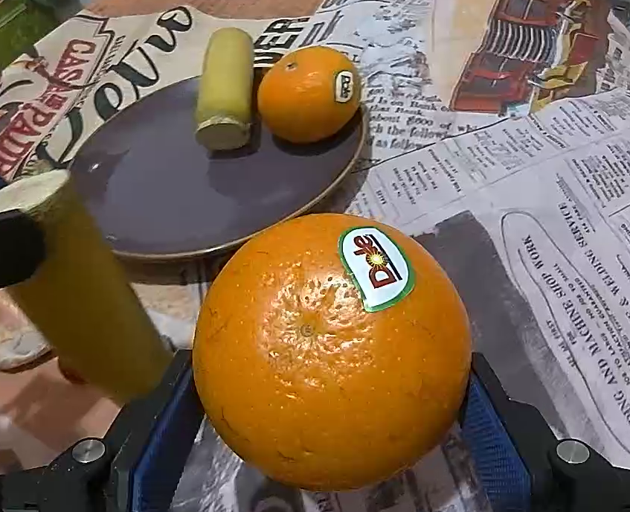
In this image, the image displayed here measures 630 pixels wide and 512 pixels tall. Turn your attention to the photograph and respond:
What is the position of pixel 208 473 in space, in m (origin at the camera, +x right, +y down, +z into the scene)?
(-0.041, 0.084, 0.161)

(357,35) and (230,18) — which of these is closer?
(357,35)

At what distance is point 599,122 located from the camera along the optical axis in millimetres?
246

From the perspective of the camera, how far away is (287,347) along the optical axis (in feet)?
0.285

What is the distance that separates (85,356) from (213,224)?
0.399 feet

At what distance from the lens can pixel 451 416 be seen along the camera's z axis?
0.093m

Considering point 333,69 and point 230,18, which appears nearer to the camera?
point 333,69

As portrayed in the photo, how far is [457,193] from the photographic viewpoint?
0.232 meters

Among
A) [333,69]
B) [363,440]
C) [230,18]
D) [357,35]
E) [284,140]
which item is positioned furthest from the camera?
[230,18]

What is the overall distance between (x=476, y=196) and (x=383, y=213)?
0.050 m

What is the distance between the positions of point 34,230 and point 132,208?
16.8cm

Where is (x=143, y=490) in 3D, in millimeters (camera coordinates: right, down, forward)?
(-31, 42, 71)

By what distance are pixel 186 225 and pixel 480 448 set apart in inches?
7.93

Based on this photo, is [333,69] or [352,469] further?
[333,69]

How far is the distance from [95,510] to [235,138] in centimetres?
24.1

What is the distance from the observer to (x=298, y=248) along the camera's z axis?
97mm

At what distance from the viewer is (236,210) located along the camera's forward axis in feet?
0.824

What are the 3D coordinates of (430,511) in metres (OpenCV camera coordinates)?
(0.040, 0.091, 0.142)

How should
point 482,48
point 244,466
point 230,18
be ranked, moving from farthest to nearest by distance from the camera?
point 230,18 → point 482,48 → point 244,466

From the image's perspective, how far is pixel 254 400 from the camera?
8.7 cm

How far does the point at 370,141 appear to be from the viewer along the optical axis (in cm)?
27.0

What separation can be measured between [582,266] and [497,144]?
0.304ft

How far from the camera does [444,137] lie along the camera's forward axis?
0.858ft
